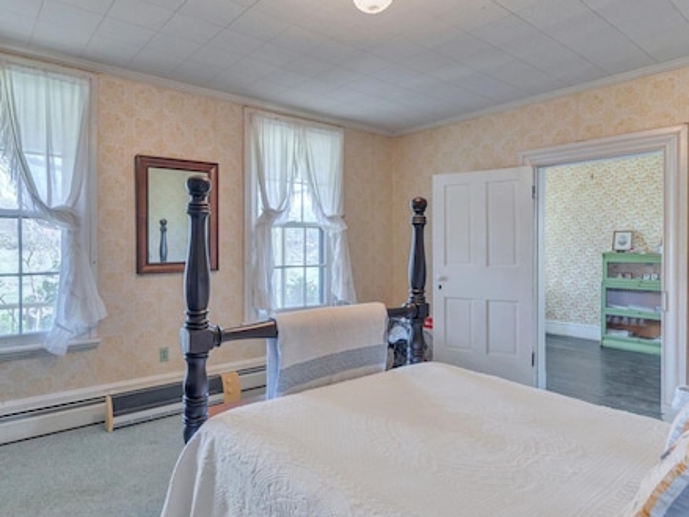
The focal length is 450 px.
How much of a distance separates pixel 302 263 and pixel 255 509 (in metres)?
3.17

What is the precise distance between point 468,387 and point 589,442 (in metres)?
0.56

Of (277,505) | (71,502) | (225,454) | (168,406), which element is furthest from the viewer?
(168,406)

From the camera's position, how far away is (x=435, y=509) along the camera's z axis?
3.38ft

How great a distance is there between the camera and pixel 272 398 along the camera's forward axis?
185 cm

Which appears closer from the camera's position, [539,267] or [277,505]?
[277,505]

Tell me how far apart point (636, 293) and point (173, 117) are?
5962 millimetres

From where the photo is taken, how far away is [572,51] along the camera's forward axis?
2.97 meters

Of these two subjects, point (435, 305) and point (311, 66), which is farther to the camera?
point (435, 305)

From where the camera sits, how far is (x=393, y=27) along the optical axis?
2598mm

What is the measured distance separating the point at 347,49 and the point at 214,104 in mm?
1382

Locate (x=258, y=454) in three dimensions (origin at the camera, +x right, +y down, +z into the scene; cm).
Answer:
(-25, 56, 130)

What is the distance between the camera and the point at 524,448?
4.44ft

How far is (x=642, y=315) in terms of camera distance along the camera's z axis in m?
5.92

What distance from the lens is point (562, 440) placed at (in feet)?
4.58

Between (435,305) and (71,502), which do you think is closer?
(71,502)

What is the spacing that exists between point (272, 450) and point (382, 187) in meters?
4.03

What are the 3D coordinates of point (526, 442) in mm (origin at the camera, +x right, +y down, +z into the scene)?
(543, 549, 1392)

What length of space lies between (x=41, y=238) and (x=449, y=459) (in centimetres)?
292

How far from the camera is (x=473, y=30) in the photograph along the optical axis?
8.73ft

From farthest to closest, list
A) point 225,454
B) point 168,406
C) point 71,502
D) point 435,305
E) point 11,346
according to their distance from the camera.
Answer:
point 435,305 → point 168,406 → point 11,346 → point 71,502 → point 225,454

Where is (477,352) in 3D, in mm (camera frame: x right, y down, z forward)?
(1188, 841, 4136)

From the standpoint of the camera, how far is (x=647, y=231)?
19.8ft
